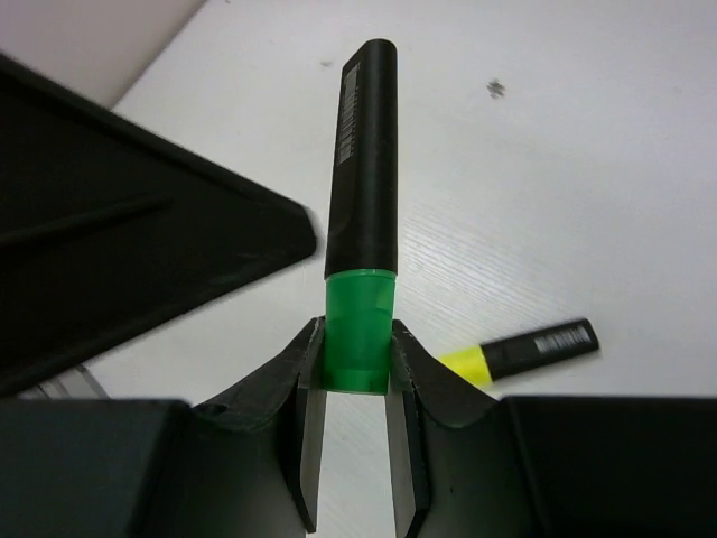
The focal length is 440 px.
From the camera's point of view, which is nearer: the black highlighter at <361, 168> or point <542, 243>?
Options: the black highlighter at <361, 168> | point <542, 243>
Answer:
the black highlighter at <361, 168>
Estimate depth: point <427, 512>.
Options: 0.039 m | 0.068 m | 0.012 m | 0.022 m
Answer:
0.068 m
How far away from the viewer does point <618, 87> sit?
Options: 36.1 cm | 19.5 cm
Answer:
36.1 cm
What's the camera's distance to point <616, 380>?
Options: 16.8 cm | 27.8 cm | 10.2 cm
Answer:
27.8 cm
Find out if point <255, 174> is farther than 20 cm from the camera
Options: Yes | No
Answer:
Yes
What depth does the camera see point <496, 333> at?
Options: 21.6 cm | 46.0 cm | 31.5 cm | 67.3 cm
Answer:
31.5 cm
